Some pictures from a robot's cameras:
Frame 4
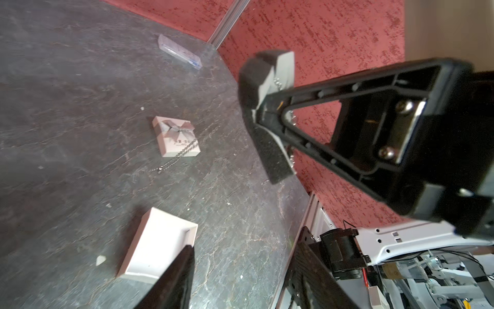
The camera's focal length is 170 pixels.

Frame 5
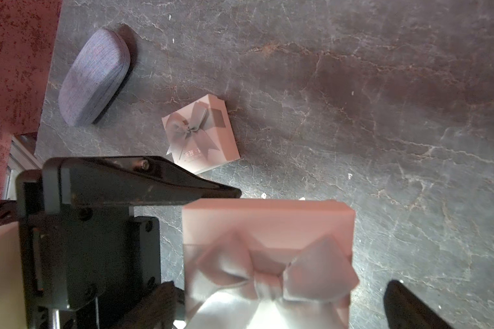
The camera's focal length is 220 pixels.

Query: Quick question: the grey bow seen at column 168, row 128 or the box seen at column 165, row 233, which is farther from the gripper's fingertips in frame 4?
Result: the grey bow
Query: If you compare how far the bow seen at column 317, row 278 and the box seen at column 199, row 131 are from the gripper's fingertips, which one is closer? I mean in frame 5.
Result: the bow
